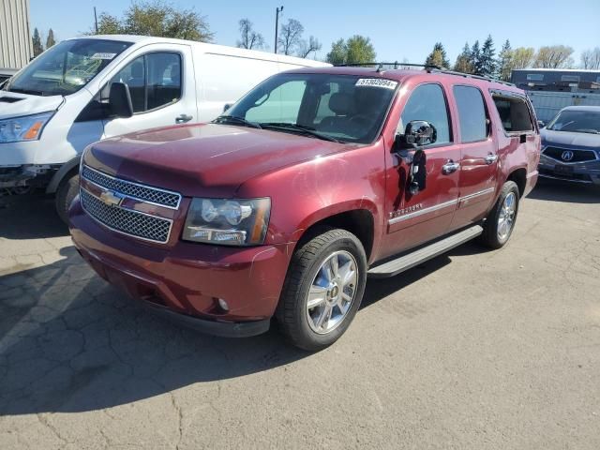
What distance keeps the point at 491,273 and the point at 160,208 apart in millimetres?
3676

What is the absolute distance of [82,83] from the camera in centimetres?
516

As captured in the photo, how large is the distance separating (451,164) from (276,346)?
2144 mm

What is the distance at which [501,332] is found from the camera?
3.80 meters

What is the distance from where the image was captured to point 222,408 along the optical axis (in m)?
2.71

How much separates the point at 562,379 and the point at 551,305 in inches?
51.3

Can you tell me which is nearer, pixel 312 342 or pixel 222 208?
pixel 222 208

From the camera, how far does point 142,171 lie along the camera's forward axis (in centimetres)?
285

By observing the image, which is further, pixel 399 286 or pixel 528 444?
pixel 399 286

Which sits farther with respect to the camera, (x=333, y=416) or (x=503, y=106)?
(x=503, y=106)

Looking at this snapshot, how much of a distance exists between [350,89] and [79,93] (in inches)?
116

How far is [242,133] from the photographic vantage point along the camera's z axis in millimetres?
3592

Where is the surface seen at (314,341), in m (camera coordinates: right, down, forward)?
(0.10, 0.77, 3.20)

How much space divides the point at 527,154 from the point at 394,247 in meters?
3.06

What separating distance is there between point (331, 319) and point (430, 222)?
135 centimetres

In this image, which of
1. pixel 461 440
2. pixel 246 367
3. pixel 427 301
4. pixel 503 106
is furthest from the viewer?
pixel 503 106

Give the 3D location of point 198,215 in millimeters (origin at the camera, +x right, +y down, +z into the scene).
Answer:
(-553, -54, 2635)

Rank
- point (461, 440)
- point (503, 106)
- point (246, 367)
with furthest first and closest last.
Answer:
point (503, 106) > point (246, 367) > point (461, 440)

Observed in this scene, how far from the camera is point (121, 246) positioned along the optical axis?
2.87 m

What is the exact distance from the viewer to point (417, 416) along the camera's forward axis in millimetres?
2758

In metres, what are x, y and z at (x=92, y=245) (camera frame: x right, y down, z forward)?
(-1.30, 0.13, 3.03)

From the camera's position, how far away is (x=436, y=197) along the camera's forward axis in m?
4.05

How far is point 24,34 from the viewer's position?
15.5 metres
